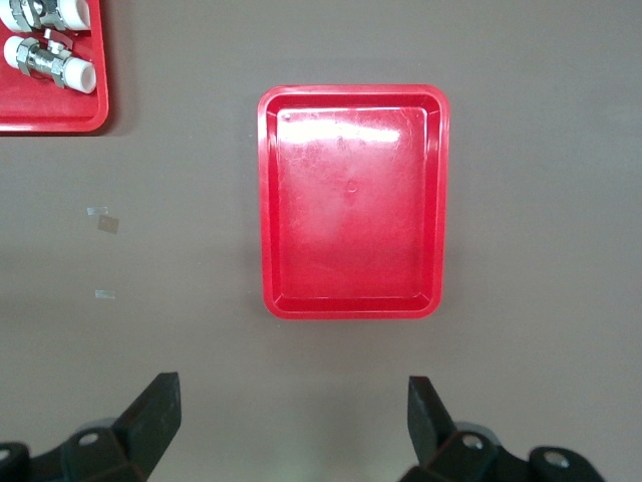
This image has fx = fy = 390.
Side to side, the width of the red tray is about 26.2cm.
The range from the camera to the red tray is 55.2cm.
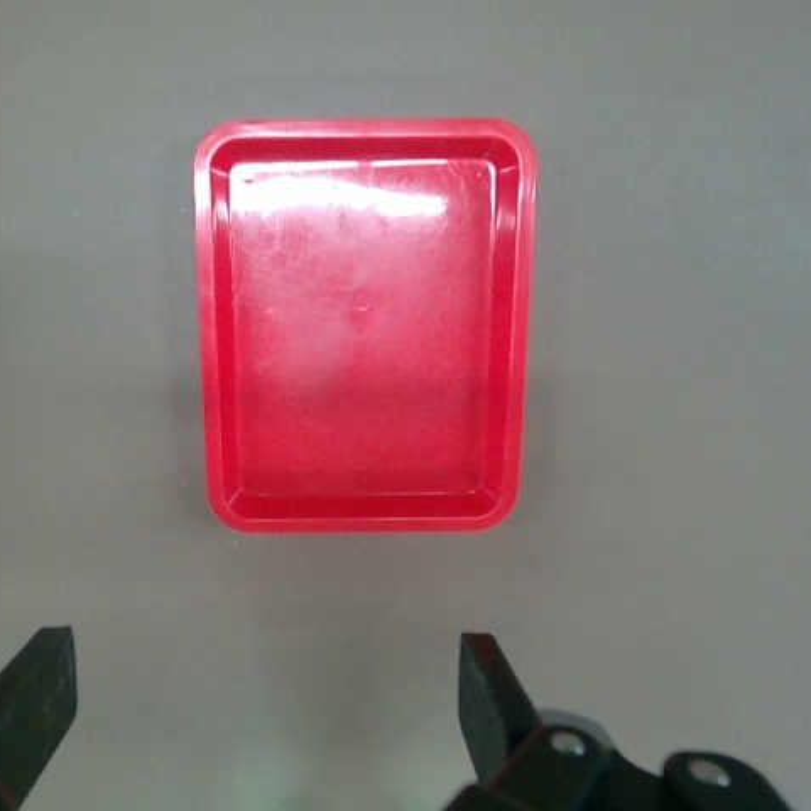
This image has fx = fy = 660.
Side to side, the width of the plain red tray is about 26.1cm.
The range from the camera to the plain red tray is 55.2cm.
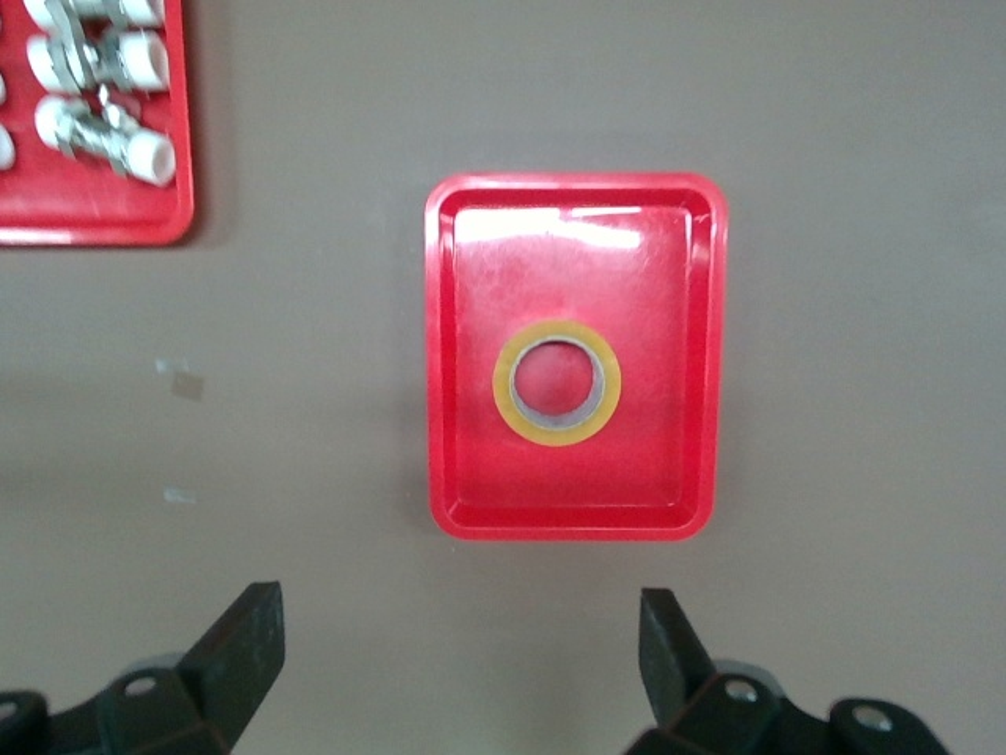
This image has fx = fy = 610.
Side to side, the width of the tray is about 26.4cm.
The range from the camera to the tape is 57.9cm.
